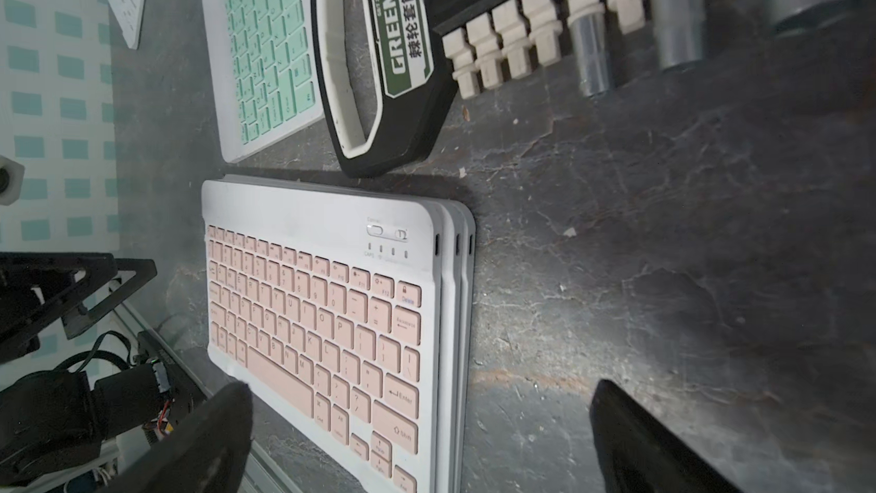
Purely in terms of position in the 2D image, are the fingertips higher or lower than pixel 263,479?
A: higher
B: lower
A: higher

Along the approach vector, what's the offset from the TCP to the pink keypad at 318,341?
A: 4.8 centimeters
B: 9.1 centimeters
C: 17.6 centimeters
B: 9.1 centimeters

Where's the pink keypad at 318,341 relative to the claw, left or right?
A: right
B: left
B: left

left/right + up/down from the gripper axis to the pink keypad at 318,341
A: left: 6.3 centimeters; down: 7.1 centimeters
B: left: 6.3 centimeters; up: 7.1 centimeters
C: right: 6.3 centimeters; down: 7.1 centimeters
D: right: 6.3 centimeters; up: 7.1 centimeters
A: left: 6.3 centimeters; down: 7.1 centimeters

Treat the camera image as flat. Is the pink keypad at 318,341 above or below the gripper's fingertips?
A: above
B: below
A: above

